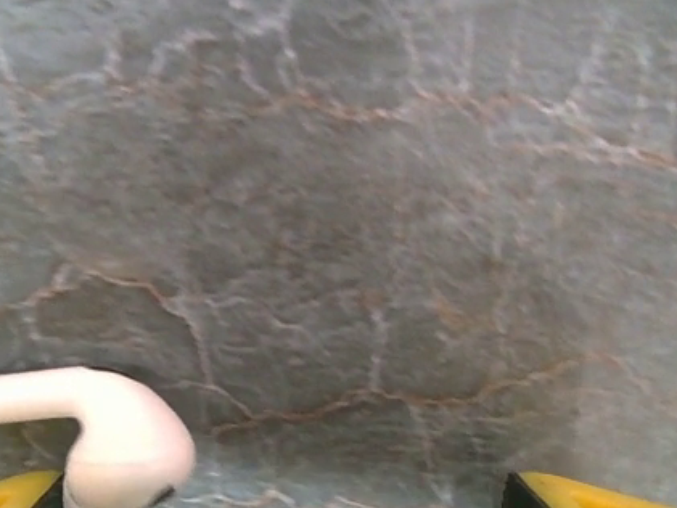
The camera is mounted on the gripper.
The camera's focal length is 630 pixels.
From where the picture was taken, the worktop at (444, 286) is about 8.5 cm away.
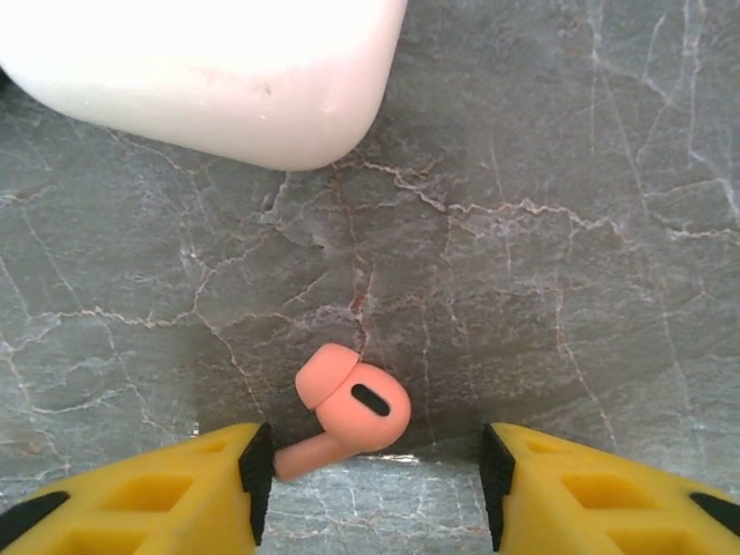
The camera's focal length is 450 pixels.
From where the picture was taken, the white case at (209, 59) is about 6.0 cm away.
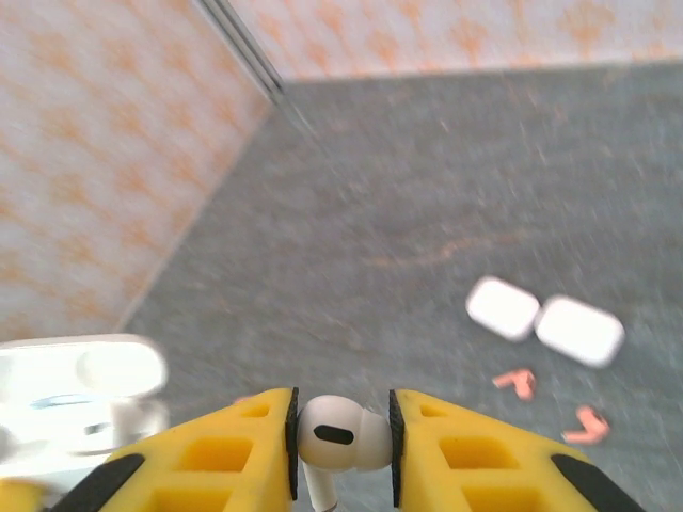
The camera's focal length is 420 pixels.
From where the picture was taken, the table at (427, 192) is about 50.2 cm away.
